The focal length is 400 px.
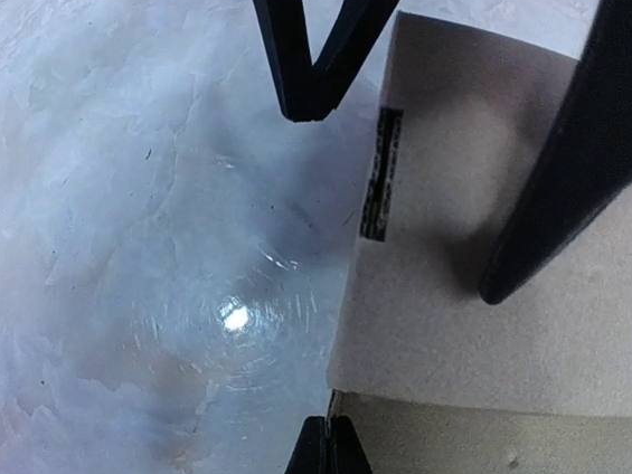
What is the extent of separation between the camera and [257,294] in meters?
0.128

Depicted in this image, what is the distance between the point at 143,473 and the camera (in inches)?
4.53

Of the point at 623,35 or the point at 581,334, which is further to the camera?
the point at 581,334

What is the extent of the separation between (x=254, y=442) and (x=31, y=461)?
100 mm

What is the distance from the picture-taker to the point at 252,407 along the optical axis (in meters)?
0.120

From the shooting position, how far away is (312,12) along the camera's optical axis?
154 mm

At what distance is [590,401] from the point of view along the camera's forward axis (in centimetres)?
6.8

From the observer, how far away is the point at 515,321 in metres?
0.073

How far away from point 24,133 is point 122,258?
0.090m

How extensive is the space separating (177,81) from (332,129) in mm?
69

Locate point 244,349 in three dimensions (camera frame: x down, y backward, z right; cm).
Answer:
(3.7, -12.4, -2.3)

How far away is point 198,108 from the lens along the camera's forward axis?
14.5 cm

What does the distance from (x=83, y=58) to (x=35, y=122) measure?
3.8cm

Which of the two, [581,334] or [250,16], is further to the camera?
[250,16]

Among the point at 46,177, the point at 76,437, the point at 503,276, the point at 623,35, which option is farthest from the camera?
the point at 46,177

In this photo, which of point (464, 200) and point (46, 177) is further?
point (46, 177)

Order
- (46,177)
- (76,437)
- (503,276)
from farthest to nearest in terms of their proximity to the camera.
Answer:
1. (46,177)
2. (76,437)
3. (503,276)

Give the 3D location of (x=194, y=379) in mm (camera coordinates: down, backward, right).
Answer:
(48, -123, -41)

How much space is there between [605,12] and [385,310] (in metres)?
0.062

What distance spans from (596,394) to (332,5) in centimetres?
17.3

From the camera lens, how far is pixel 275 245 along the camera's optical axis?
13.2 centimetres

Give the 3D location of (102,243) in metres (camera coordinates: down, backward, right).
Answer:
(0.002, -0.134, -0.080)

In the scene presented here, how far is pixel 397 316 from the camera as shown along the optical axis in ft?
0.245
